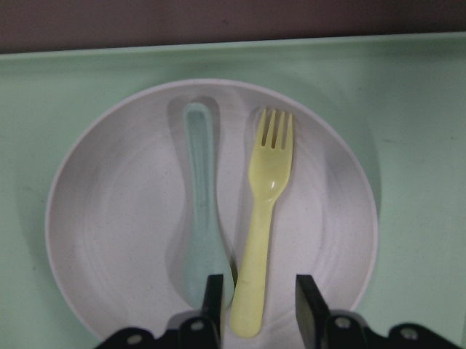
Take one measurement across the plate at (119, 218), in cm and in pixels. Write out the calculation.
Real size ≈ 19.1 cm
Opposite edges: (48, 200), (376, 226)
Size in the image = √((376 - 48)² + (226 - 200)²) = 329 px
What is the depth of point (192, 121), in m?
0.200
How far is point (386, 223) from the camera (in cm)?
22.8
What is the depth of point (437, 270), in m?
0.238
